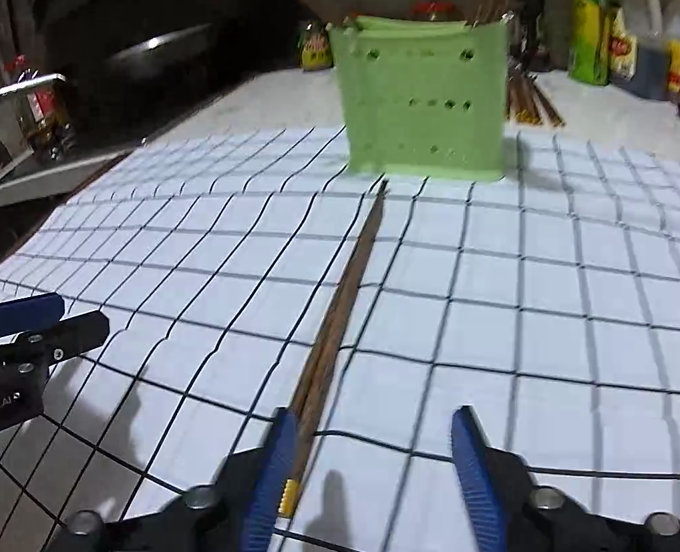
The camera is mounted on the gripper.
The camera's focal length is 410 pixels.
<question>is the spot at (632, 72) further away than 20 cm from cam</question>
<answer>Yes.</answer>
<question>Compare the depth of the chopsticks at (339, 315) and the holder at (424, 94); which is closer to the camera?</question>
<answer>The chopsticks.</answer>
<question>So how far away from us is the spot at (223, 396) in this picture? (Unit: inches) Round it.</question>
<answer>8 in.</answer>
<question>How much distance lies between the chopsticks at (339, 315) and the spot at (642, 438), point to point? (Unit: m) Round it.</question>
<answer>0.17 m.</answer>
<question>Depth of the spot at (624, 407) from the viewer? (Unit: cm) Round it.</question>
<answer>15 cm.</answer>
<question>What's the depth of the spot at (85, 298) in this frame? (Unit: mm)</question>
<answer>284 mm.</answer>
